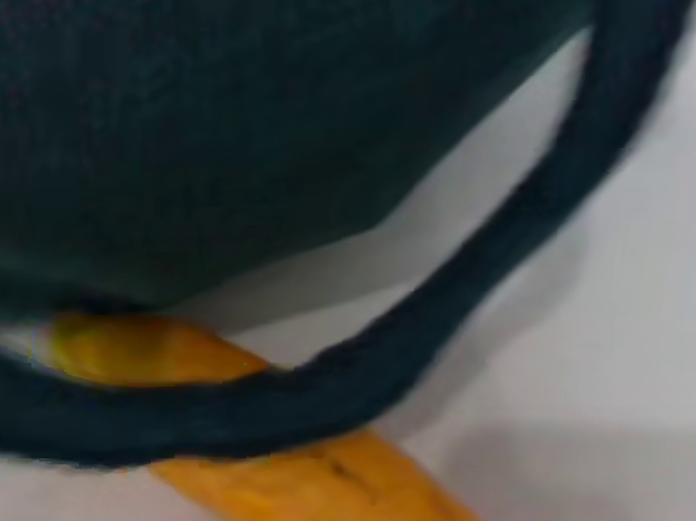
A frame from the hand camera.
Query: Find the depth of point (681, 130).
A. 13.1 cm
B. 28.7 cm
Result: B
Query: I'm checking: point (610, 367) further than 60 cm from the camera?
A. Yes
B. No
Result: B
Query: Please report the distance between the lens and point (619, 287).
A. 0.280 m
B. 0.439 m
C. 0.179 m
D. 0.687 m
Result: A
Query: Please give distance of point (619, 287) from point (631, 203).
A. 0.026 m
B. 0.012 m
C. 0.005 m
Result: A
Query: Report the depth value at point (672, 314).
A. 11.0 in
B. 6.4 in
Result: A
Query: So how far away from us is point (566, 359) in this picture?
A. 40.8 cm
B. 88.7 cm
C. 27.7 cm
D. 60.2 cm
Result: C
